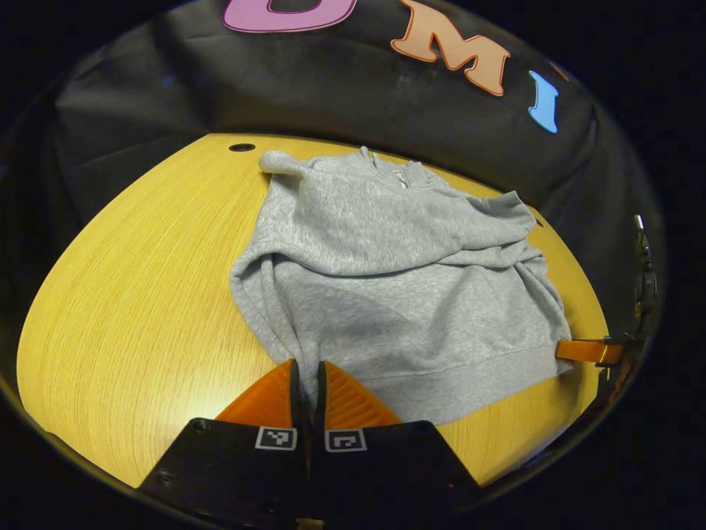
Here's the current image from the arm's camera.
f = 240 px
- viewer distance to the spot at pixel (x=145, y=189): 22.9 centimeters.
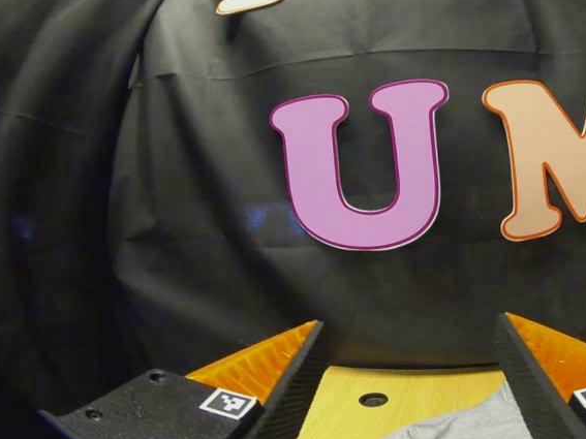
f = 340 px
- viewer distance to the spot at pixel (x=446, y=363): 55.3 centimeters.
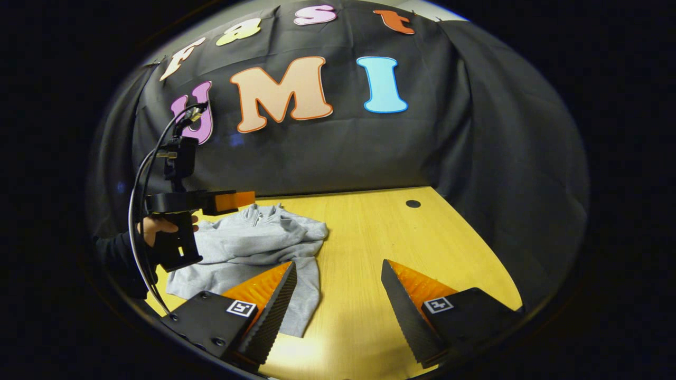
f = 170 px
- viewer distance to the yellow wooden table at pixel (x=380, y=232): 45.6 centimeters.
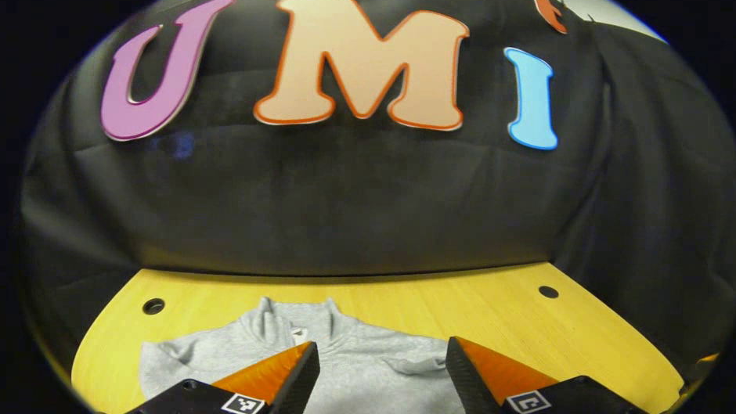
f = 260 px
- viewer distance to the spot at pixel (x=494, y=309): 37.9 centimeters.
